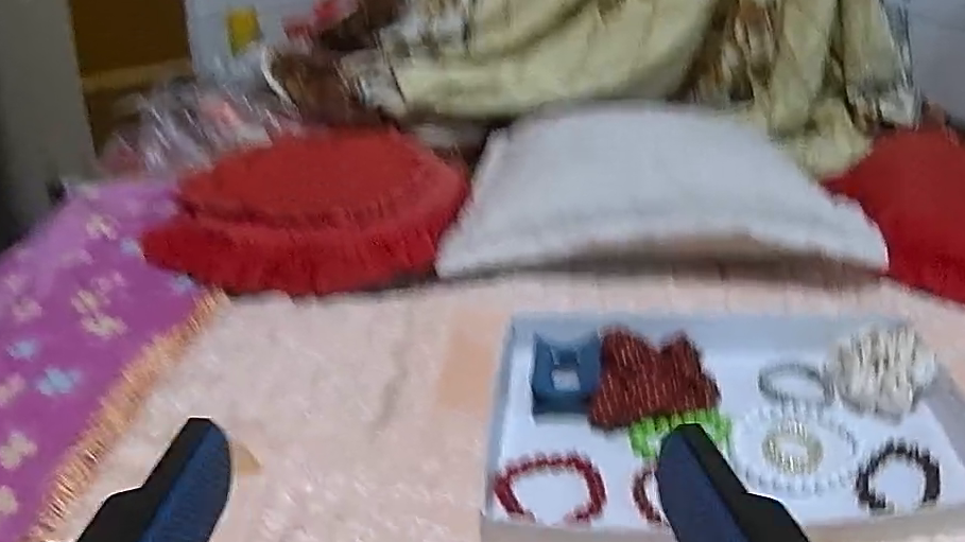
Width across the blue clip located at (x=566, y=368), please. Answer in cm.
I'd put it at 4.6 centimetres.
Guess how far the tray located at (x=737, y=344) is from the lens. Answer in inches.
That's 18.6 inches.
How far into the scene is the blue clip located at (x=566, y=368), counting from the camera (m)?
It's about 0.452 metres away.
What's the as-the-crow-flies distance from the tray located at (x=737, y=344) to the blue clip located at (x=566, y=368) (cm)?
Looks like 14.4 centimetres.
